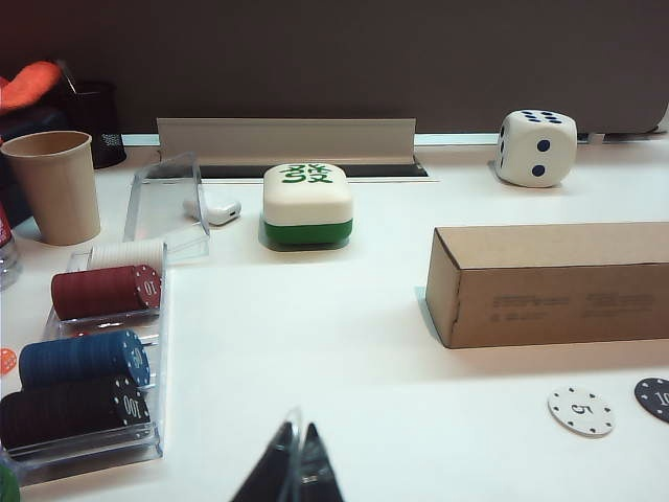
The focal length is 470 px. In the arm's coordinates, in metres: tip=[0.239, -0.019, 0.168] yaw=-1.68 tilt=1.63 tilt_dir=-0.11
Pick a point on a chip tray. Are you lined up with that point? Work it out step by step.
Chip tray: pixel (123, 443)
Where the gripper would land, going straight down: below the picture
Offset right in the picture ≈ -0.109 m
Offset up in the picture ≈ 0.112 m
Picture right, in the arm's axes = (cos(yaw), sin(yaw)) = (cos(-1.68), sin(-1.68)) = (-0.109, -0.994)
Picture up, in the arm's axes = (-sin(yaw), cos(yaw)) = (0.994, -0.109)
Move = offset right · picture right + offset up · picture up = -0.109 · (-0.109, -0.994) + 0.112 · (0.994, -0.109) = (0.123, 0.096) m
New position = tip + move = (0.239, -0.019) + (0.123, 0.096) = (0.362, 0.077) m
Distance to move = √(0.123² + 0.096²) = 0.156 m
Lined up (within 0.02 m)? 0.156 ≥ 0.02, so no
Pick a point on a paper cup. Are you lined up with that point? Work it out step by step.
Paper cup: pixel (54, 185)
Where the gripper would land, going straight down: below the picture
Offset right in the picture ≈ -0.254 m
Offset up in the picture ≈ 0.340 m
Picture right, in the arm's axes = (cos(yaw), sin(yaw)) = (cos(-1.68), sin(-1.68)) = (-0.109, -0.994)
Picture up, in the arm's axes = (-sin(yaw), cos(yaw)) = (0.994, -0.109)
Move = offset right · picture right + offset up · picture up = -0.254 · (-0.109, -0.994) + 0.340 · (0.994, -0.109) = (0.366, 0.215) m
New position = tip + move = (0.239, -0.019) + (0.366, 0.215) = (0.605, 0.196) m
Distance to move = √(0.366² + 0.215²) = 0.424 m
Lined up (within 0.02 m)? 0.424 ≥ 0.02, so no
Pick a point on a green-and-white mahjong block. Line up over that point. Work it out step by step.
Green-and-white mahjong block: pixel (307, 202)
Where the gripper would land, going straight down: below the picture
Offset right in the picture ≈ -0.027 m
Offset up in the picture ≈ 0.342 m
Picture right, in the arm's axes = (cos(yaw), sin(yaw)) = (cos(-1.68), sin(-1.68)) = (-0.109, -0.994)
Picture up, in the arm's axes = (-sin(yaw), cos(yaw)) = (0.994, -0.109)
Move = offset right · picture right + offset up · picture up = -0.027 · (-0.109, -0.994) + 0.342 · (0.994, -0.109) = (0.343, -0.010) m
New position = tip + move = (0.239, -0.019) + (0.343, -0.010) = (0.582, -0.029) m
Distance to move = √(0.343² + (-0.010)²) = 0.343 m
Lined up to begin with (within 0.02 m)? 0.343 ≥ 0.02, so no
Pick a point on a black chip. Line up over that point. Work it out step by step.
Black chip: pixel (654, 397)
Where the gripper would land, going straight down: below the picture
Offset right in the picture ≈ 0.205 m
Offset up in the picture ≈ 0.167 m
Picture right, in the arm's axes = (cos(yaw), sin(yaw)) = (cos(-1.68), sin(-1.68)) = (-0.109, -0.994)
Picture up, in the arm's axes = (-sin(yaw), cos(yaw)) = (0.994, -0.109)
Move = offset right · picture right + offset up · picture up = 0.205 · (-0.109, -0.994) + 0.167 · (0.994, -0.109) = (0.144, -0.222) m
New position = tip + move = (0.239, -0.019) + (0.144, -0.222) = (0.383, -0.241) m
Distance to move = √(0.144² + (-0.222)²) = 0.265 m
Lined up to begin with (within 0.02 m)? 0.265 ≥ 0.02, so no
